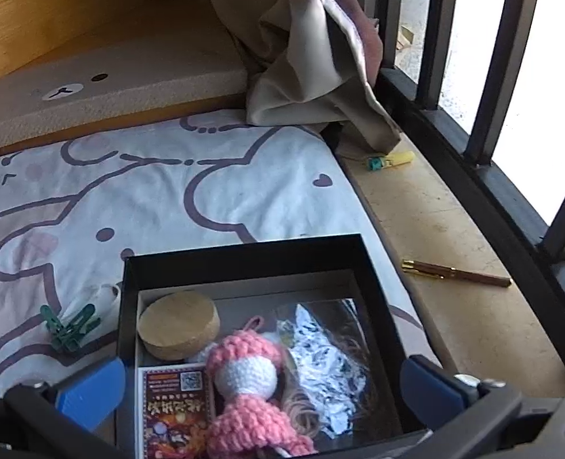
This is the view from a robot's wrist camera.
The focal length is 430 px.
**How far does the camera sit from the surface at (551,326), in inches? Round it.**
Estimated at 13 inches.

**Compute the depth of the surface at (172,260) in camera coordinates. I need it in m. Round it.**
Its depth is about 0.34 meters.

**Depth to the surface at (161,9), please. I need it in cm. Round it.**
That's 85 centimeters.

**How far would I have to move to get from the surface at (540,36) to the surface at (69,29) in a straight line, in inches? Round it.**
Approximately 33 inches.

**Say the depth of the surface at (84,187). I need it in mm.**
I'd say 496 millimeters.

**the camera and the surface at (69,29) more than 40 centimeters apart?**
yes

